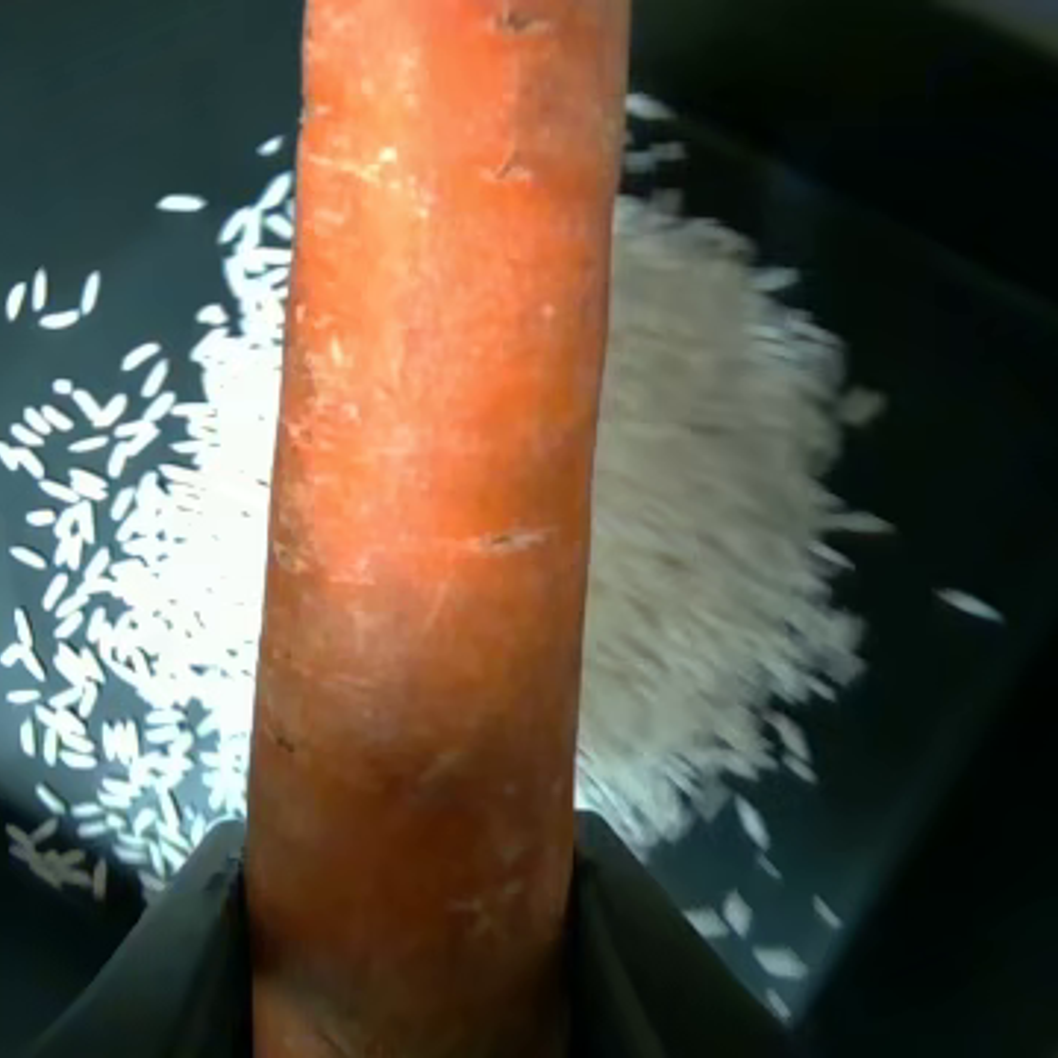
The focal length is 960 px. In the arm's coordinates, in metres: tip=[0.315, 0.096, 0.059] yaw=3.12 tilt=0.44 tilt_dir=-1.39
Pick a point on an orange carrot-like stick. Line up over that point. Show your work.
Orange carrot-like stick: pixel (462, 89)
Spot straight below the gripper: (405, 868)
Gap right in the image ≈ 0.007 m
Gap up in the image ≈ 0.066 m
Image right, in the arm's axes = (cos(yaw), sin(yaw)) = (cos(3.12), sin(3.12)) = (-1.000, 0.022)
Image up, in the arm's axes = (-sin(yaw), cos(yaw)) = (-0.022, -1.000)
Move = gap right · image right + gap up · image up = 0.007 · (-1.000, 0.022) + 0.066 · (-0.022, -1.000) = (-0.008, -0.066) m
New position = tip + move = (0.315, 0.096) + (-0.008, -0.066) = (0.307, 0.030) m
Distance to move = √((-0.008)² + (-0.066)²) = 0.066 m
Lined up already (within 0.02 m)? 0.066 ≥ 0.02, so no
